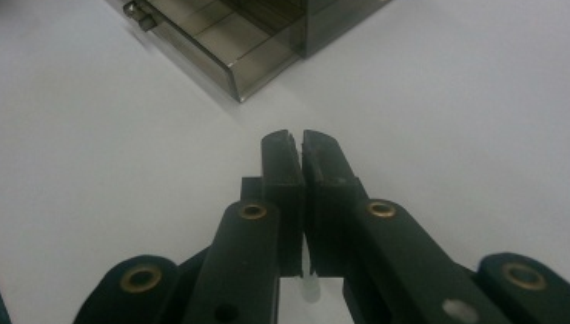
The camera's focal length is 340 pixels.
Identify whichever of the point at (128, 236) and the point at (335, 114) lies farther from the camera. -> point at (335, 114)
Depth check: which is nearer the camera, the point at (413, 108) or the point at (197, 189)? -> point at (197, 189)
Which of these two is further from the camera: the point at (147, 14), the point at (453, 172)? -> point at (147, 14)
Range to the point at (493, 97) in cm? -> 22.4
